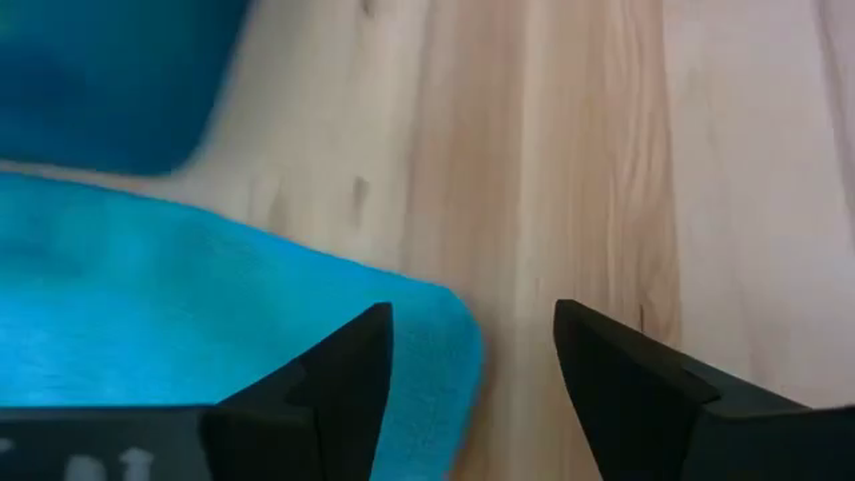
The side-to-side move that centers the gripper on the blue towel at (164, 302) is 9.1 cm to the left.
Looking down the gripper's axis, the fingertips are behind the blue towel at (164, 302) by 1.9 cm.
